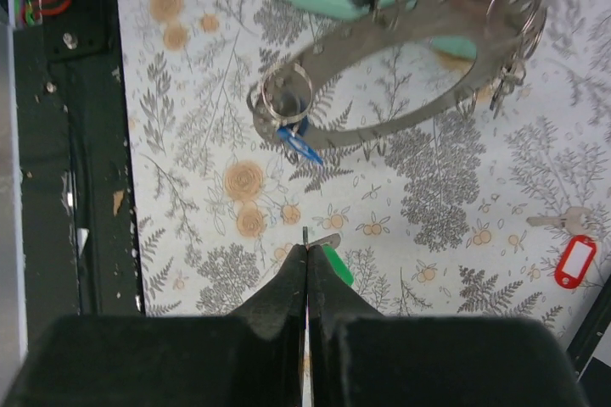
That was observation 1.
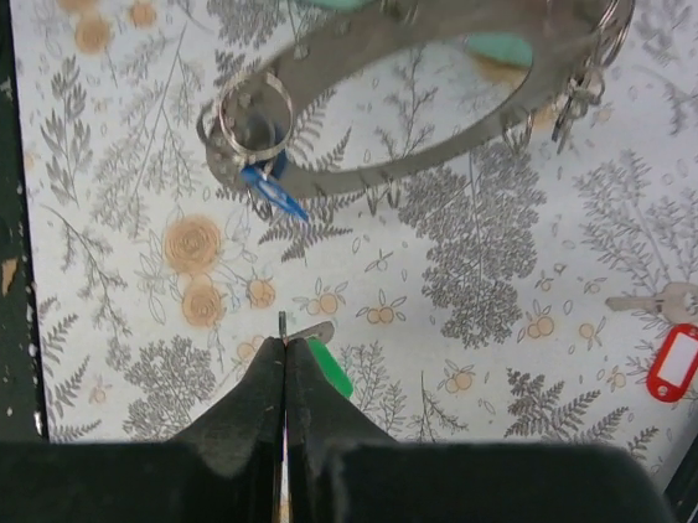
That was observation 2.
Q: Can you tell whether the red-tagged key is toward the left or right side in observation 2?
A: Right.
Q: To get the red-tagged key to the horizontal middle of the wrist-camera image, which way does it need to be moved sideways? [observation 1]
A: Left.
